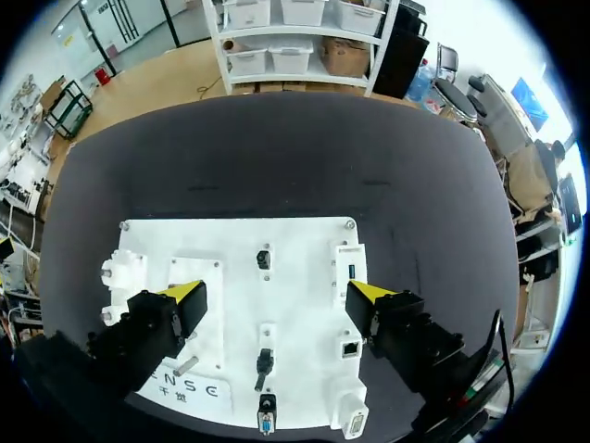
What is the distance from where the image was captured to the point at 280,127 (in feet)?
0.817

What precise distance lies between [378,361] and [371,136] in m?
0.296

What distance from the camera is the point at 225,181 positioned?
22.0 centimetres

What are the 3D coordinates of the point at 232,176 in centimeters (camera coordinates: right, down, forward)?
(-7.4, -5.4, 22.2)

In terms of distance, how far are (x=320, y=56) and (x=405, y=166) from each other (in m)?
1.526

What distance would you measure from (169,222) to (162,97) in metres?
1.779

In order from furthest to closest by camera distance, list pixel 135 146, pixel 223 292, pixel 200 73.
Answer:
pixel 200 73 → pixel 135 146 → pixel 223 292

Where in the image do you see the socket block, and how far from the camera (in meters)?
(351, 348), 0.150 meters

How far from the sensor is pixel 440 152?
0.259 meters

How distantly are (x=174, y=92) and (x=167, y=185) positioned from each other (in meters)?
1.692

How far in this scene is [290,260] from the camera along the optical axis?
0.618 feet

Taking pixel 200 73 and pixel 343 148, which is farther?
pixel 200 73

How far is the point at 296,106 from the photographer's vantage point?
265 millimetres

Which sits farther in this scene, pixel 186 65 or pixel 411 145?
pixel 186 65

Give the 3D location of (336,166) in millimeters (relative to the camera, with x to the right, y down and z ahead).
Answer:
(52, -68, 234)

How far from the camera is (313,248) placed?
0.193 meters

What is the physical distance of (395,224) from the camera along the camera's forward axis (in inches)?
8.46

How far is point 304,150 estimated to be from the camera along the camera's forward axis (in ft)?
0.782
